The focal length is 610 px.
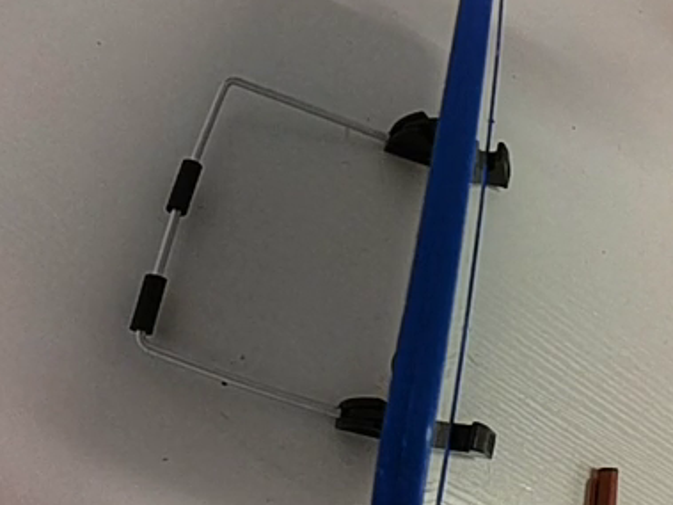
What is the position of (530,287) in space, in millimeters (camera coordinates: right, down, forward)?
(107, 20, 324)

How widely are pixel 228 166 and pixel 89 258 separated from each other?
8.8cm

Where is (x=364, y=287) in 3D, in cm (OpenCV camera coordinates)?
(1.4, 1.7, 30.4)

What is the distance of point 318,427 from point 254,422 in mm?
29

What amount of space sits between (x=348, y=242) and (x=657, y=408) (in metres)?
0.203

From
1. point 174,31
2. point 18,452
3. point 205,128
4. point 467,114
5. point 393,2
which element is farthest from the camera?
point 393,2

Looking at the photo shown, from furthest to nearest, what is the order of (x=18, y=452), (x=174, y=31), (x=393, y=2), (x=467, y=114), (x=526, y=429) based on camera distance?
(x=393, y=2)
(x=174, y=31)
(x=526, y=429)
(x=18, y=452)
(x=467, y=114)

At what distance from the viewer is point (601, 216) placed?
14.01 inches

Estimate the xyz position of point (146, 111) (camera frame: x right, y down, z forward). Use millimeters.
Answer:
(-107, -77, 320)

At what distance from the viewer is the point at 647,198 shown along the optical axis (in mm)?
372

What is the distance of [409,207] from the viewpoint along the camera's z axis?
0.330 m

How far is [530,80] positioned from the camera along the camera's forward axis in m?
0.391

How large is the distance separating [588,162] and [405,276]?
6.32 inches

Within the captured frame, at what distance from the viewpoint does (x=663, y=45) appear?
1.484ft

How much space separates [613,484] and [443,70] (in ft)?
0.893

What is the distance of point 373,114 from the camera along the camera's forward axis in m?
0.350

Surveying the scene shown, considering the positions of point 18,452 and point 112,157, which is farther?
point 112,157

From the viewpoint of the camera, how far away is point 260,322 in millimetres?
286

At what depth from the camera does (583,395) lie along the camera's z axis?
0.303 m

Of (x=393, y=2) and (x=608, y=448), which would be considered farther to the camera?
(x=393, y=2)

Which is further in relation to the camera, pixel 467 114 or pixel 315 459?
pixel 315 459

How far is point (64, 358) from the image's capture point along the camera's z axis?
0.851 feet

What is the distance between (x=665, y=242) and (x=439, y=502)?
0.754ft
